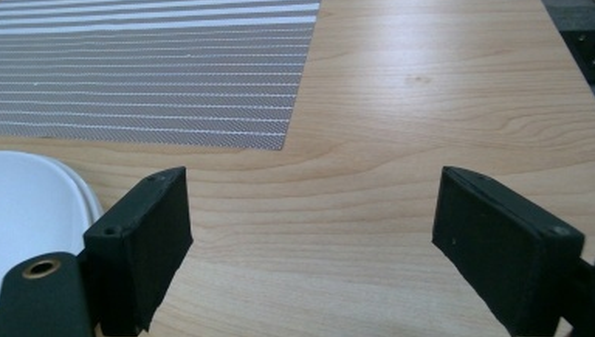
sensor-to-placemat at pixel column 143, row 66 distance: 29 centimetres
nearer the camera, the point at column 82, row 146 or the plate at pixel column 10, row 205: the plate at pixel column 10, row 205
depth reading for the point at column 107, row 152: 23 centimetres
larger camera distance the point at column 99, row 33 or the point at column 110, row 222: the point at column 99, row 33
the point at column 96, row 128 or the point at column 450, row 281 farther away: the point at column 96, row 128
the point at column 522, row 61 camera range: 24 centimetres
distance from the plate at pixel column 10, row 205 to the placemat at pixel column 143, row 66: 15 centimetres
